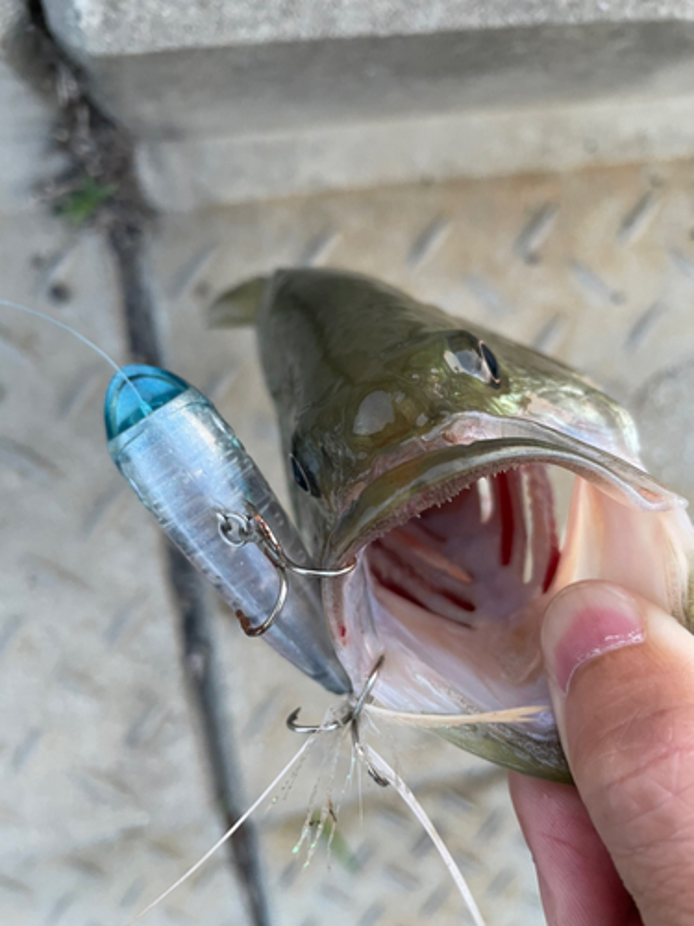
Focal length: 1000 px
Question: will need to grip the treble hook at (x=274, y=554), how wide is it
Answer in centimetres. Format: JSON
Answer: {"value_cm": 1.6}

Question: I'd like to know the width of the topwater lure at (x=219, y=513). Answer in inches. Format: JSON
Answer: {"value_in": 0.7}

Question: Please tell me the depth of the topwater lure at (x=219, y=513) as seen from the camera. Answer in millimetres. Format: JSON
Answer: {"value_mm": 166}

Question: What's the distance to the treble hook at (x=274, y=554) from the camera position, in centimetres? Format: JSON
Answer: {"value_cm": 16.5}

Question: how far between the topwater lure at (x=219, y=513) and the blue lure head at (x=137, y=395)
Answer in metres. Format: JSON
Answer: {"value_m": 0.025}

